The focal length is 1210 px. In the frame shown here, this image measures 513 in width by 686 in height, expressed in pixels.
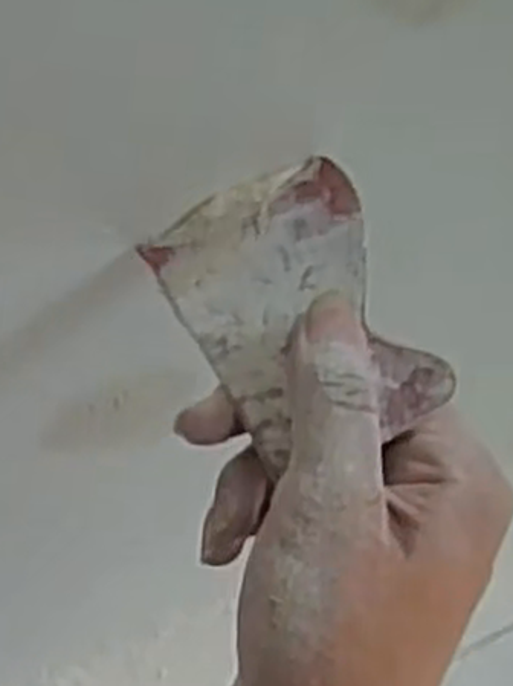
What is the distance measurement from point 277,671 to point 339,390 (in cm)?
7.3

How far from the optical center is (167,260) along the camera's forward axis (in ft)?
1.28

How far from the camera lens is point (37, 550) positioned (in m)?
0.68

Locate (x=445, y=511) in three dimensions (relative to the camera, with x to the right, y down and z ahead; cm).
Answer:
(4.9, 4.3, 30.9)

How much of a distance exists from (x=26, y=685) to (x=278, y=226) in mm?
389

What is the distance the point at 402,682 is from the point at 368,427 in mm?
64

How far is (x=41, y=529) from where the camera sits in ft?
2.23

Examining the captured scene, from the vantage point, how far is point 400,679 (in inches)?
11.46

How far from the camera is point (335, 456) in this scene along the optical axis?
300 millimetres

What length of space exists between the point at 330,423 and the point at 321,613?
48 millimetres

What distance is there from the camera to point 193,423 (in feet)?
1.10

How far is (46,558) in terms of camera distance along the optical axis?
2.225 ft

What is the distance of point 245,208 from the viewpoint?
0.40m

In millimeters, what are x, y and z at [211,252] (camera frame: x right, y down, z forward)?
(-14, -28, 385)

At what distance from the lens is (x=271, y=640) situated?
29.0cm

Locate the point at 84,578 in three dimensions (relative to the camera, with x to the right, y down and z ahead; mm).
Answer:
(-98, 134, 681)
